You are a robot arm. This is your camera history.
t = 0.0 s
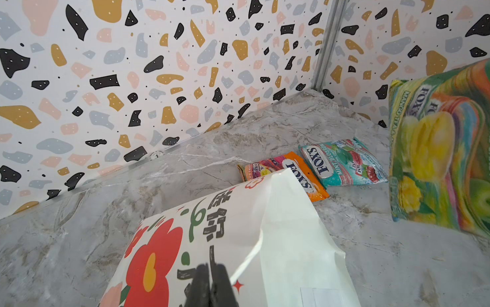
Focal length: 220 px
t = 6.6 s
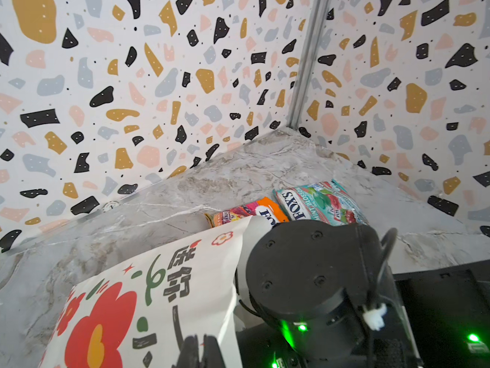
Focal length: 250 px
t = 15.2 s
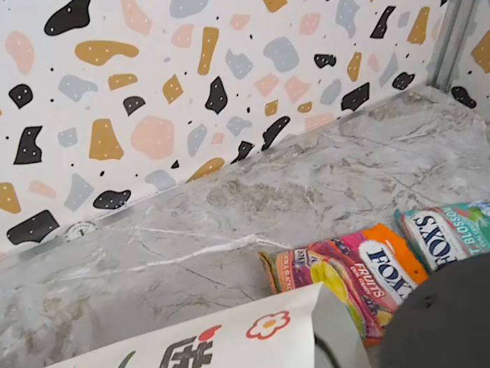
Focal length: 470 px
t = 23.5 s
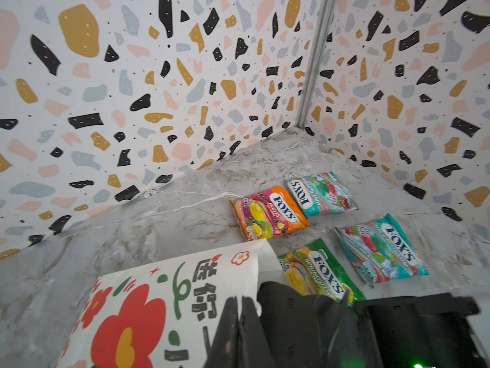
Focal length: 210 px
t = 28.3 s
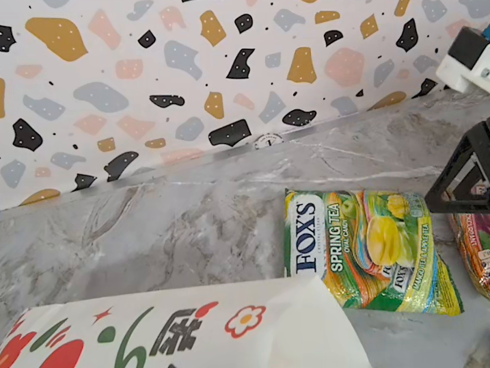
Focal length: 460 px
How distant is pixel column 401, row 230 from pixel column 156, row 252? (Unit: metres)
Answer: Straight-line distance, pixel column 156, row 252 to pixel column 401, row 230: 0.260 m.
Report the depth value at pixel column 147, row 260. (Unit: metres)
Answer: The estimated depth of pixel column 147, row 260 from the camera is 0.505 m.
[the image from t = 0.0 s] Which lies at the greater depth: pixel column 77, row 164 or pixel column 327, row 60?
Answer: From the camera's viewpoint, the farther of pixel column 77, row 164 and pixel column 327, row 60 is pixel column 327, row 60.
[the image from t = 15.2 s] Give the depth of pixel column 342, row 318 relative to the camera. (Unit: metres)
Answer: Pixel column 342, row 318 lies at roughly 0.160 m from the camera.
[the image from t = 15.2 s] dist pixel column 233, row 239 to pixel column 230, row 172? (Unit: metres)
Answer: A string stretched from pixel column 233, row 239 to pixel column 230, row 172 would measure 0.123 m.
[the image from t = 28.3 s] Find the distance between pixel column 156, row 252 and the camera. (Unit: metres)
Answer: The depth of pixel column 156, row 252 is 0.511 m.
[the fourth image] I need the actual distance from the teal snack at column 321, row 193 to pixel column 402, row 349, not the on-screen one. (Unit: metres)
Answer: The distance of the teal snack at column 321, row 193 from pixel column 402, row 349 is about 0.388 m.
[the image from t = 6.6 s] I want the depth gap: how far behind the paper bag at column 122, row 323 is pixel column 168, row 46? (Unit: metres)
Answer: Depth-wise, pixel column 168, row 46 exceeds the paper bag at column 122, row 323 by 0.331 m.
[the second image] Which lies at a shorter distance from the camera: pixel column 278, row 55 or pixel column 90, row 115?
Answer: The nearer to the camera, of pixel column 278, row 55 and pixel column 90, row 115, is pixel column 90, row 115.
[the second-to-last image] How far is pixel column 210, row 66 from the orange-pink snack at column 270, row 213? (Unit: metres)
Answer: The estimated distance from the orange-pink snack at column 270, row 213 to pixel column 210, row 66 is 0.360 m.
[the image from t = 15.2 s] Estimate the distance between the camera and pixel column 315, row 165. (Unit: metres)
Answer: The image puts pixel column 315, row 165 at a depth of 0.638 m.
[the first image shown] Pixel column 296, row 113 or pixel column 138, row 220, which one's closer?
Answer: Between pixel column 296, row 113 and pixel column 138, row 220, the nearer to the camera turns out to be pixel column 138, row 220.
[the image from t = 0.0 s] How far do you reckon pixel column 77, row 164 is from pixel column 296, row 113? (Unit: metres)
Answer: distance from pixel column 77, row 164 to pixel column 296, row 113 is roughly 0.616 m
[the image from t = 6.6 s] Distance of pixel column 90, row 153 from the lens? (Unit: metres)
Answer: Looking through the camera, pixel column 90, row 153 is about 0.462 m away.
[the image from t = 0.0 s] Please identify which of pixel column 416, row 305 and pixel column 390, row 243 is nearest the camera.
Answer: Between pixel column 416, row 305 and pixel column 390, row 243, the one more in the foreground is pixel column 416, row 305.
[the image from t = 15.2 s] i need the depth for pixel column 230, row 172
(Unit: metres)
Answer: The range from the camera to pixel column 230, row 172 is 0.635 m.
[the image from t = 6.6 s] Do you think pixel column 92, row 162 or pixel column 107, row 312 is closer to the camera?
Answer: When pixel column 92, row 162 and pixel column 107, row 312 are compared by distance to the camera, the closer is pixel column 107, row 312.
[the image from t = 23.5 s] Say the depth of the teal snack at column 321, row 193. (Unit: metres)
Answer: Along the camera's viewing axis, the teal snack at column 321, row 193 is 0.518 m out.
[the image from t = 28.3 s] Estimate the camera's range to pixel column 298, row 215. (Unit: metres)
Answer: Seen from the camera, pixel column 298, row 215 lies at a depth of 0.479 m.
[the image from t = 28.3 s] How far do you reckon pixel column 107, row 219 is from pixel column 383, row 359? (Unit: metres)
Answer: Pixel column 383, row 359 lies at a distance from pixel column 107, row 219 of about 0.334 m.
